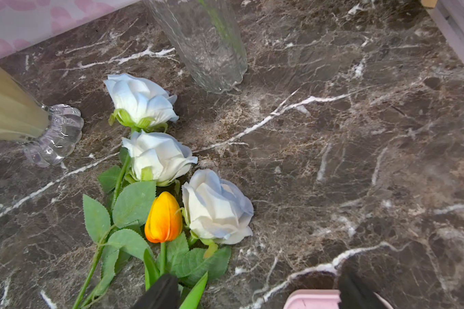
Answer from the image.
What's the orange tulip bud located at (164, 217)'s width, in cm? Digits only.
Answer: 3.3
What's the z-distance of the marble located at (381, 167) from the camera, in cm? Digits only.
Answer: 23.9
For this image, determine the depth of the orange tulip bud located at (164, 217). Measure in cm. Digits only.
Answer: 22.2
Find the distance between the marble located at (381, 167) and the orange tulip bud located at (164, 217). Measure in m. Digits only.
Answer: 0.223
